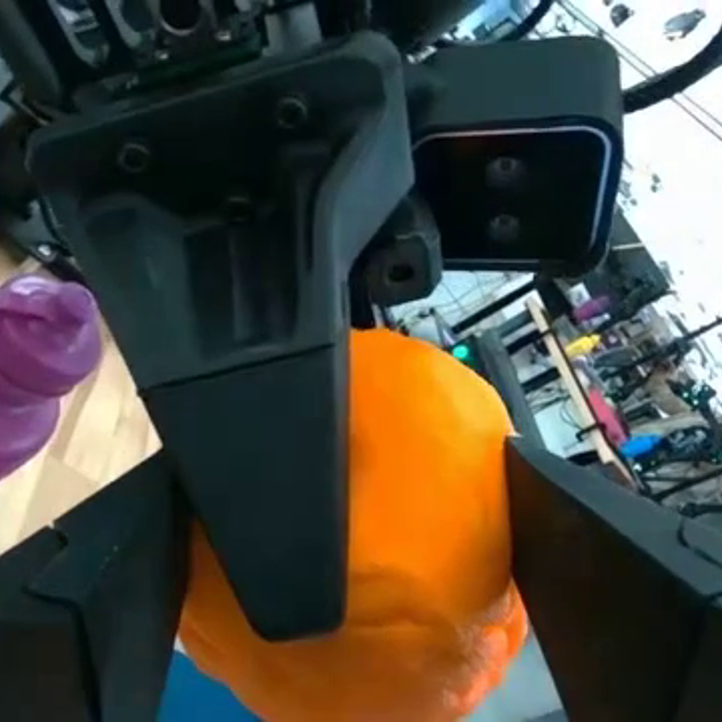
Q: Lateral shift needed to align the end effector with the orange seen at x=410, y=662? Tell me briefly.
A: Approximately 0.6 centimeters right.
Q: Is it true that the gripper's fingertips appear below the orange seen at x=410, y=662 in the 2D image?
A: No.
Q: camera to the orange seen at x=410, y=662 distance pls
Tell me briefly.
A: I'd estimate 9.0 centimeters.
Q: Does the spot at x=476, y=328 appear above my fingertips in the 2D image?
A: Yes.
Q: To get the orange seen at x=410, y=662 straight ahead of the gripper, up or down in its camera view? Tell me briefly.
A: Down, in its own frame.
